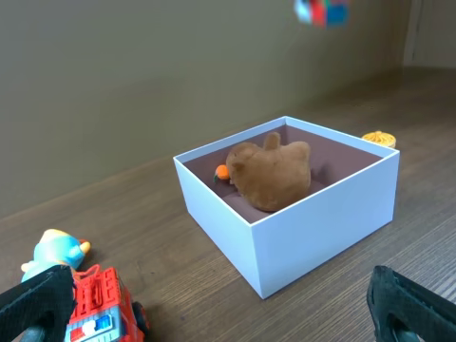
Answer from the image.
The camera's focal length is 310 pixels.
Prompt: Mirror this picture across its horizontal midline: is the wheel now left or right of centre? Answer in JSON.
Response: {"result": "left"}

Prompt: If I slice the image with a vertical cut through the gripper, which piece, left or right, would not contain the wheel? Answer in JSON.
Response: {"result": "right"}

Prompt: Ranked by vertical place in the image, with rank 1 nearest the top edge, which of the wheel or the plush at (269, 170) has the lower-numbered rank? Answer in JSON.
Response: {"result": "the plush"}

